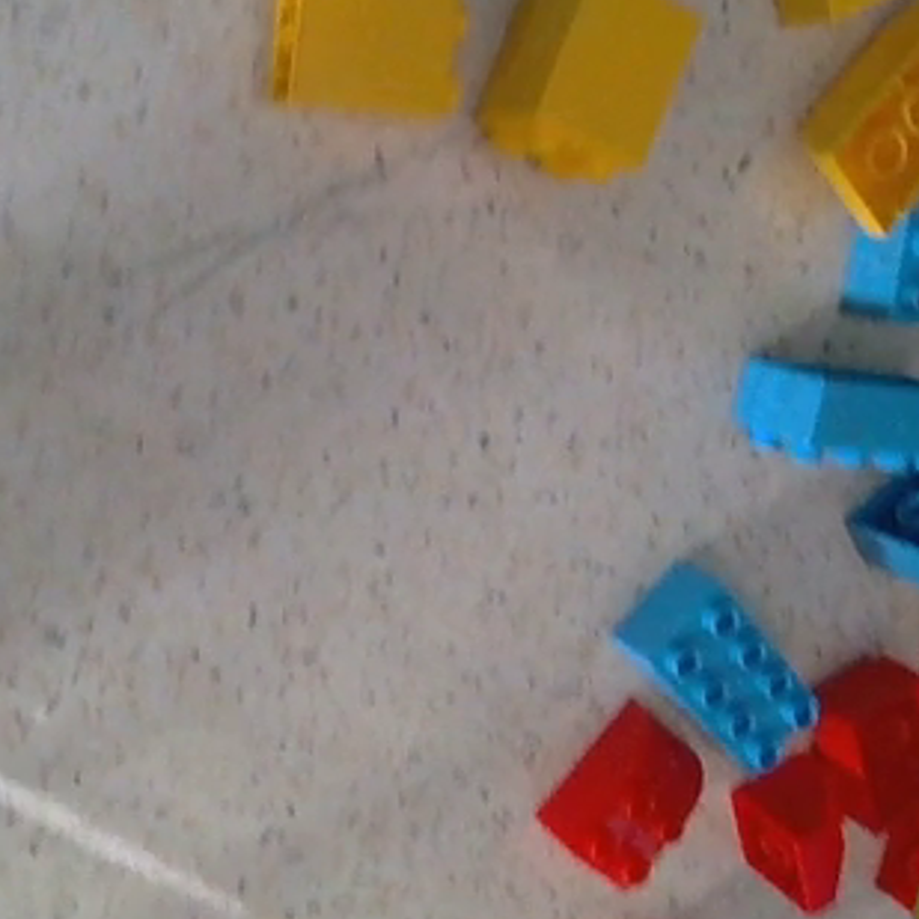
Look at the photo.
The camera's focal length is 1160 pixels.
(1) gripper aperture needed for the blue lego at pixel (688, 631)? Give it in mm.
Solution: The blue lego at pixel (688, 631): about 31 millimeters.
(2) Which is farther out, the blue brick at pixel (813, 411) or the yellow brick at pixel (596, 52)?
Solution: The blue brick sits farther back.
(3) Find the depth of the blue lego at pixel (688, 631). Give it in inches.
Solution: Approximately 12.9 inches.
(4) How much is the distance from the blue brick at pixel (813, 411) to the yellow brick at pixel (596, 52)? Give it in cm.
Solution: I'd say 11.6 centimeters.
